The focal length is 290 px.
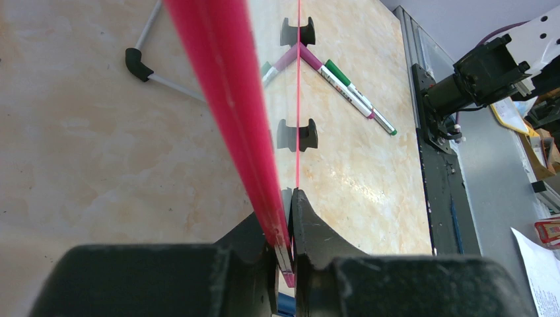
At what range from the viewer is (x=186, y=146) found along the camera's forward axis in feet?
0.702

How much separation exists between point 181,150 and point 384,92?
1.166 ft

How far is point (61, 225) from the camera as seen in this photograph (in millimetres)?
152

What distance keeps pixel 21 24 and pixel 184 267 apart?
232 millimetres

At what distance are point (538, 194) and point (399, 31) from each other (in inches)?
23.15

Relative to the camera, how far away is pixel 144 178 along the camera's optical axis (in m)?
0.187

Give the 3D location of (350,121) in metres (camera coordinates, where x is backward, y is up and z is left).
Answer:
(-0.362, 0.047, -0.083)

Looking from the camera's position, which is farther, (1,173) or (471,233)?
(471,233)

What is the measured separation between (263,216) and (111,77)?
0.623 feet

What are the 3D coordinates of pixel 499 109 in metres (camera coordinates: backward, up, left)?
(-0.851, 0.149, -0.648)

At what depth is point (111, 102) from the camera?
0.193 m

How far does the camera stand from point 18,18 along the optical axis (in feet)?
0.586

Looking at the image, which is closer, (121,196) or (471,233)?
(121,196)

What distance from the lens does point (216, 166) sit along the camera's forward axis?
0.730ft

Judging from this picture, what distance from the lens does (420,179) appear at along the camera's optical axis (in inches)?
16.33

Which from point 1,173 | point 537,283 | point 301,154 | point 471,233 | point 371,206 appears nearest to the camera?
point 1,173

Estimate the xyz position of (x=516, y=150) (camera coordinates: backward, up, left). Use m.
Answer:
(-0.816, 0.022, -0.671)

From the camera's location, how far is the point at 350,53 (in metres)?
0.438

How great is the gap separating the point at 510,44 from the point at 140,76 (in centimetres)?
47.5

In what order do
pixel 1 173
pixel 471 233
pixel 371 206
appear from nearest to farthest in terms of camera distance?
pixel 1 173 < pixel 371 206 < pixel 471 233

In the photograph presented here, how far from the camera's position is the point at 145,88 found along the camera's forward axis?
212 mm

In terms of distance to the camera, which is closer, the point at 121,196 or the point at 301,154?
the point at 121,196

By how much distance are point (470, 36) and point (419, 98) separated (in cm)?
39.7
